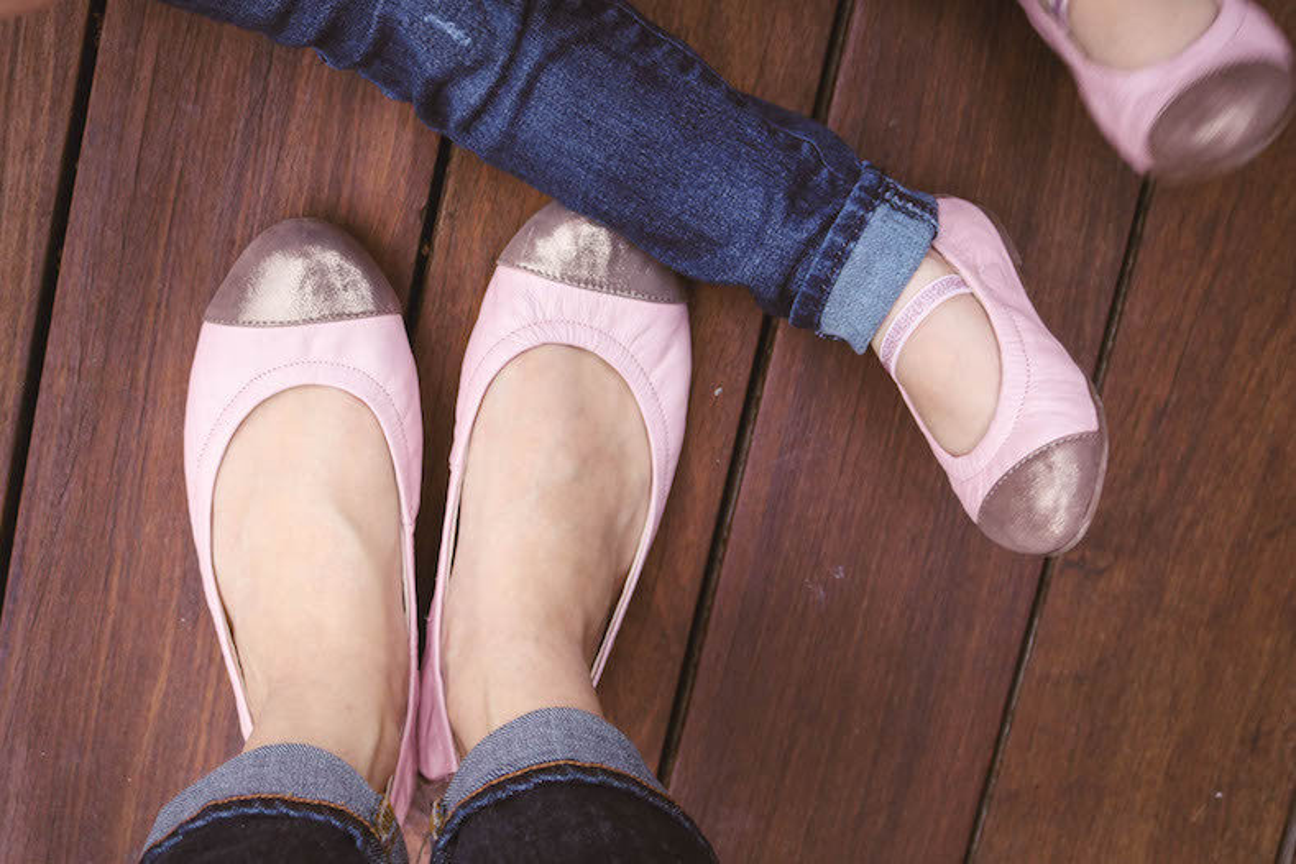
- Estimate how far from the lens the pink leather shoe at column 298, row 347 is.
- Maybe 44 cm.
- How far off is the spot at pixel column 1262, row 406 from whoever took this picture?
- Looks like 46 cm.
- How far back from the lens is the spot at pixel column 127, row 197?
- Looks like 44 cm.
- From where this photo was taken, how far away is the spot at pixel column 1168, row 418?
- Somewhere near 46 cm.
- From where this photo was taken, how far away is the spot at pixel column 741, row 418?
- Estimated at 46 cm.
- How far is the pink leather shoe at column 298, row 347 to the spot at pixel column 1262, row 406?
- Around 39 cm.
